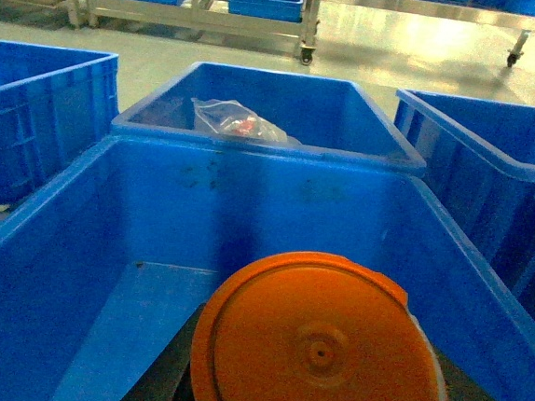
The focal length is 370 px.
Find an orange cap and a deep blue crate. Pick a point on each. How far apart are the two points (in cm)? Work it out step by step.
Orange cap: pixel (310, 351), depth ~ 6.4 cm
Deep blue crate: pixel (43, 101), depth ~ 56.8 cm
Offset across the image ~ 38.9 cm
Depth offset = 56.8 - 6.4 = 50.4 cm
Total distance = sqrt(offset across the image**2 + depth offset**2) = sqrt(38.9**2 + 50.4**2) = 63.7 cm
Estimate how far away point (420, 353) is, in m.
0.07
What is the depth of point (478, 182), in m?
0.49
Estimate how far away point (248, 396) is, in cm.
6.2
